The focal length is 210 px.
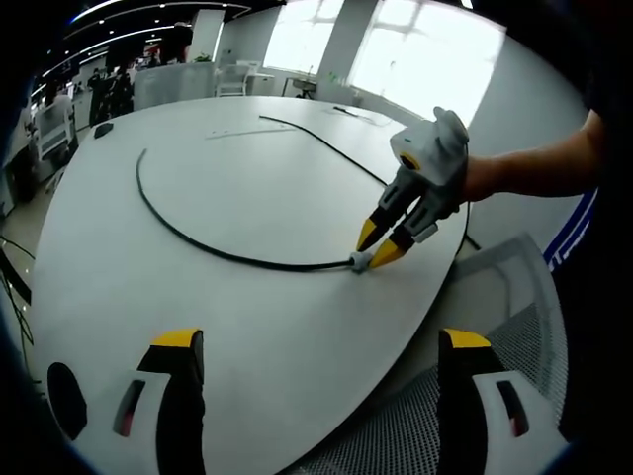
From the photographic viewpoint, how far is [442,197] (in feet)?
0.66

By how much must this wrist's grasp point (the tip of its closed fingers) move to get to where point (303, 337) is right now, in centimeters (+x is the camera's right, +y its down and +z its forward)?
(-2.0, 3.7, 7.3)

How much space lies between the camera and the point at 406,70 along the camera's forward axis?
6.139ft

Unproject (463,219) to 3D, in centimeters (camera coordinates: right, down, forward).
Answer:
(43.1, -6.4, 52.2)

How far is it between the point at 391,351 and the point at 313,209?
0.24 meters

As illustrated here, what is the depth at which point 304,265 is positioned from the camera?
9.68 inches

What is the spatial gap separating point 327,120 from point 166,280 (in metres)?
0.91

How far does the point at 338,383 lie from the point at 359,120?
128.2 cm

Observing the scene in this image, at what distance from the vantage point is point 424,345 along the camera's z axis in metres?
0.22

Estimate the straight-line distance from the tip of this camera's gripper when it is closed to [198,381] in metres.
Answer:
0.08

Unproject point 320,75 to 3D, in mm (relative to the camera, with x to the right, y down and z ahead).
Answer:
(16, -2717, 2678)

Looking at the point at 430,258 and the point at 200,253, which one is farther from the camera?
the point at 430,258

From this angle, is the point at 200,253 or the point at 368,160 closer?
the point at 200,253

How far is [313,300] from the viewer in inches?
8.74

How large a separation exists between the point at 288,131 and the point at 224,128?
7.87 inches

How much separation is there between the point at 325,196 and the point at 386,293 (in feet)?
0.66

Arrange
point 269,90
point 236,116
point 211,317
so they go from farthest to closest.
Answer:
point 269,90
point 236,116
point 211,317

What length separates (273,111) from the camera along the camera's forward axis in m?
0.74

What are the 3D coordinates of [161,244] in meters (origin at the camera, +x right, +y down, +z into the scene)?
(-0.195, 0.005, 0.205)

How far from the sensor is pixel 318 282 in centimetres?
24.0

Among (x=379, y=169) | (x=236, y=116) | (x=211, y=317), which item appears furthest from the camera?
(x=236, y=116)

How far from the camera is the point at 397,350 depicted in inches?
7.95

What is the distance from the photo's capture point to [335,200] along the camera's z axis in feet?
1.22

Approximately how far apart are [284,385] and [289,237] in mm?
183

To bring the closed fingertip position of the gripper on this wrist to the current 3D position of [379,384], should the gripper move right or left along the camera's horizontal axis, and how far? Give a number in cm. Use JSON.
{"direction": "right", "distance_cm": 5.9}

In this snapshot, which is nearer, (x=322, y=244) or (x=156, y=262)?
(x=156, y=262)

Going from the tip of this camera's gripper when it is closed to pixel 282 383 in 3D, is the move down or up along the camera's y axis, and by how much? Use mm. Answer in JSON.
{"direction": "down", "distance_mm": 68}
